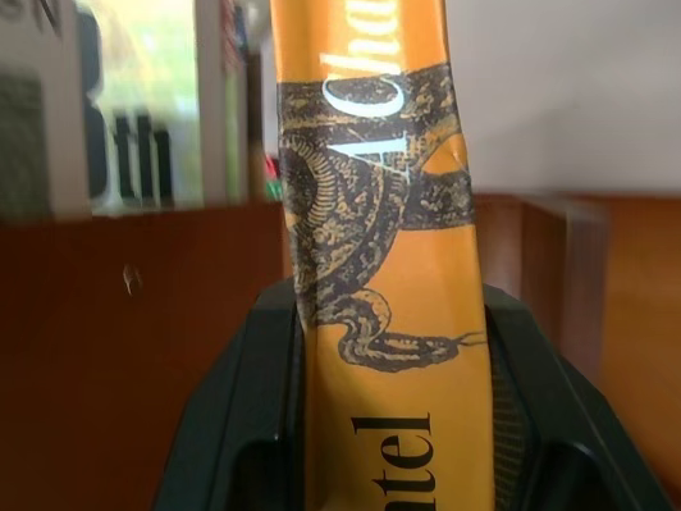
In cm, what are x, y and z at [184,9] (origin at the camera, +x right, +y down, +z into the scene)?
(-6.2, -9.9, 20.0)

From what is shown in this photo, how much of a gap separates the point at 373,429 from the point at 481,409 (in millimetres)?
15

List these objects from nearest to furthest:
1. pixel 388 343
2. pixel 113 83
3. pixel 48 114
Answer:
pixel 388 343, pixel 48 114, pixel 113 83

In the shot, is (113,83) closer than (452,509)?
No

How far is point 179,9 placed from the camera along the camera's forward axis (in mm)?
200

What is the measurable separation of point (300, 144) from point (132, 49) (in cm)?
16.9

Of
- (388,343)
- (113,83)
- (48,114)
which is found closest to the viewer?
(388,343)

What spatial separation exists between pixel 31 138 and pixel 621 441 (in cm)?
14.5

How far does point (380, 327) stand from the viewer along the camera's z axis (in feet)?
0.23

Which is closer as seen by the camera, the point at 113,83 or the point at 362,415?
the point at 362,415

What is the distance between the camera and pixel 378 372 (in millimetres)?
69

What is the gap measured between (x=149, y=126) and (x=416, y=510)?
0.19m

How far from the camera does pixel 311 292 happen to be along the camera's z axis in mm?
71

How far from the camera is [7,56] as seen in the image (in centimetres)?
12.2

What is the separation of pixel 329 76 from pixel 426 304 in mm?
35

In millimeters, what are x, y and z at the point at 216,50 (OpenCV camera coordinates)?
(-55, -92, 224)

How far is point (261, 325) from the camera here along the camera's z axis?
2.95 inches

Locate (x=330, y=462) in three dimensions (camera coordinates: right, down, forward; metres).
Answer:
(-0.001, 0.029, 0.071)

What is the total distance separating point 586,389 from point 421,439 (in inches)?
0.88

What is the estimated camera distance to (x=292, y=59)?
0.242ft

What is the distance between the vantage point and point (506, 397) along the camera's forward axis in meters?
0.07

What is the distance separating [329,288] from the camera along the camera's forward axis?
7.0cm
